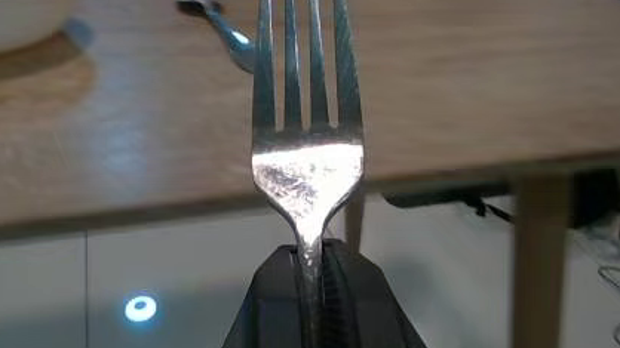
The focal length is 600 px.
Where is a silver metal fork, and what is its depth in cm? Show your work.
Position in the image: (306, 162)
Endpoints: (252, 138), (362, 138)
Size in the image = 362 - 252 = 110 px
Actual size ≈ 2.2 cm
Distance = focal length × actual size / size in the image = 600 × 2.2 / 110 = 12.0 cm
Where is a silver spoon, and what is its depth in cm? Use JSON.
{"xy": [200, 0], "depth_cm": 46.8}
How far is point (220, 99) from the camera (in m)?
0.342
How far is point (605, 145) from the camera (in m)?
0.313
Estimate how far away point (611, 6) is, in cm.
50.2
